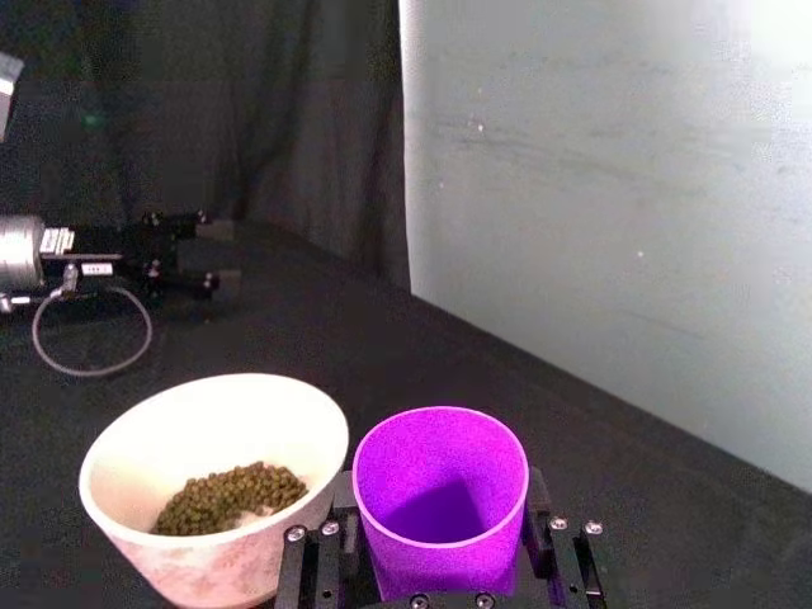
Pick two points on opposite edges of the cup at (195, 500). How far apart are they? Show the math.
Real size: about 13.0 cm
Edges: (144, 576), (279, 377)
Size in pixels = sqrt((279 - 144)^2 + (576 - 377)^2) = 240 px
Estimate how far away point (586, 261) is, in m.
0.756
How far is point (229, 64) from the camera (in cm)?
80.8
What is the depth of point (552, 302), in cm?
82.3
